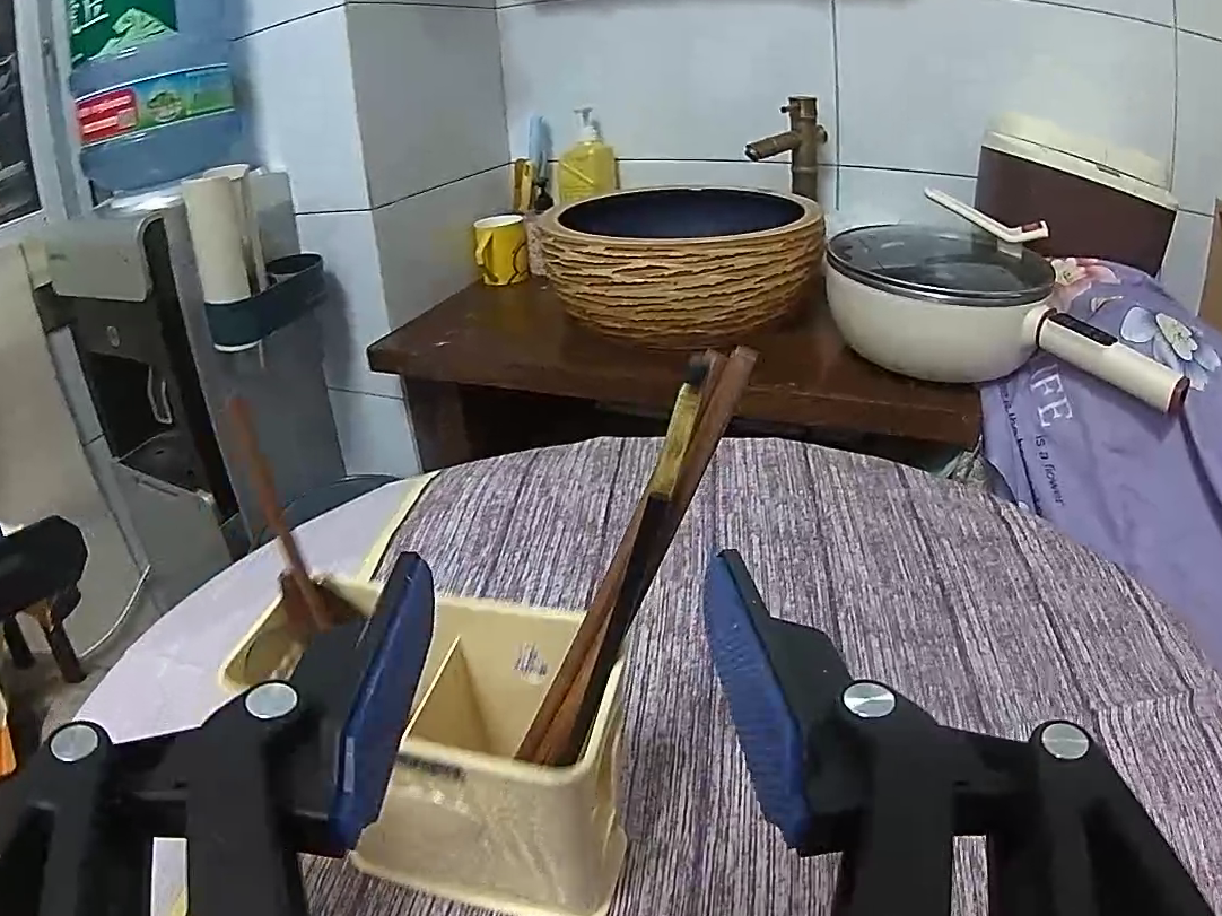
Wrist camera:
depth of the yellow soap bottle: 1131 millimeters.
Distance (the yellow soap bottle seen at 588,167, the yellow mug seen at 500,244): 197 millimeters.
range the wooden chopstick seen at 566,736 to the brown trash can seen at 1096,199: 870 millimeters.
